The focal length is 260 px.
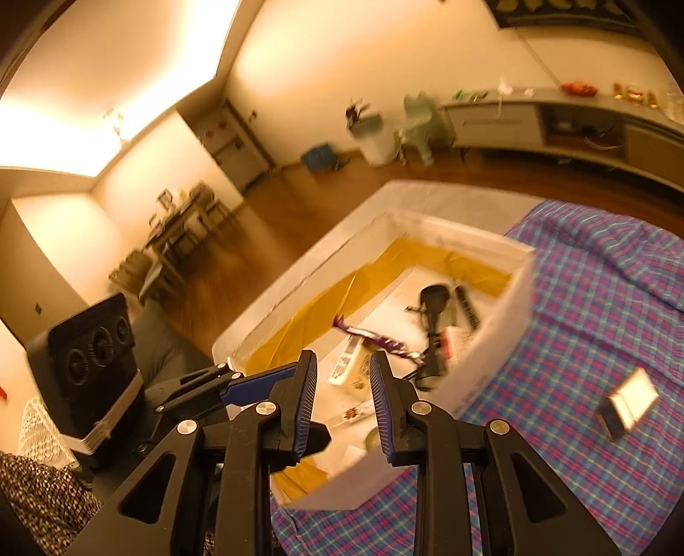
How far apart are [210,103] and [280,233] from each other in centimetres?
415.8

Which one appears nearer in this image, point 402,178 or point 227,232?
point 402,178

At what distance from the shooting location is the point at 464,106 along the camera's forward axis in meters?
1.112

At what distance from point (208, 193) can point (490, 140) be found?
379.9cm

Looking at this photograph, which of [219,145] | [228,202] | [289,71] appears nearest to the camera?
[289,71]

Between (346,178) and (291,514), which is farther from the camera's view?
(346,178)

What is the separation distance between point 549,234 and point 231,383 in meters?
0.448

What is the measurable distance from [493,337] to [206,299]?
245.9 cm

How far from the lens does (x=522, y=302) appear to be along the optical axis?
0.643ft

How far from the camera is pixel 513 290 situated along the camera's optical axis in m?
0.178

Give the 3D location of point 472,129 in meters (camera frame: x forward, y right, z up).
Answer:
(1.213, 0.774, 0.952)

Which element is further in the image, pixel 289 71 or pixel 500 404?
pixel 289 71

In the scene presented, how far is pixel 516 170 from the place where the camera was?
1200 millimetres

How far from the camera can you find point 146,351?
0.794m

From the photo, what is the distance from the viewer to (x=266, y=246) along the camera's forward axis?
2.241 metres

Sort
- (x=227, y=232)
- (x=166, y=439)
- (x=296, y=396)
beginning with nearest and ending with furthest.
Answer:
(x=166, y=439) < (x=296, y=396) < (x=227, y=232)

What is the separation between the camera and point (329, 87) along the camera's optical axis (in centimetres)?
210.8

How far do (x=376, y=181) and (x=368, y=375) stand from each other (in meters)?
1.972

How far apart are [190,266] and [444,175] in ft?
11.492

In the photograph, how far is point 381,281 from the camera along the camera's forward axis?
0.398 m

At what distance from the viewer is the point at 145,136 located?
2754 mm

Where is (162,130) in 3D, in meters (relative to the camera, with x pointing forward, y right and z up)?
(2.899, -2.883, 2.557)

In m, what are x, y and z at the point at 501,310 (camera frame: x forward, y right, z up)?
(0.176, 0.122, -0.016)
